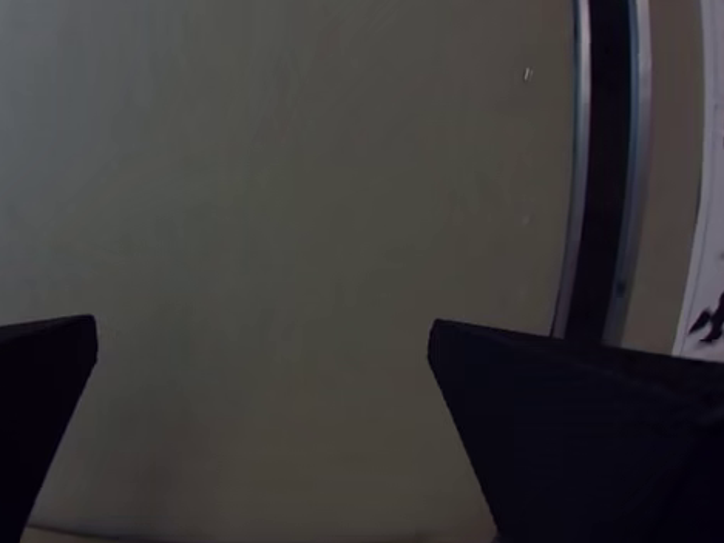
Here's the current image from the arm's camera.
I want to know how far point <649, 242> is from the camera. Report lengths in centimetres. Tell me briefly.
I'd say 60.5 cm.
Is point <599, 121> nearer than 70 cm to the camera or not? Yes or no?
Yes
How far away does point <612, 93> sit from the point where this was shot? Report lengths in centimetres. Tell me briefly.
Approximately 55.8 cm.
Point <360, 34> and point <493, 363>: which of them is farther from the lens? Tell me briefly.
Point <360, 34> is farther.
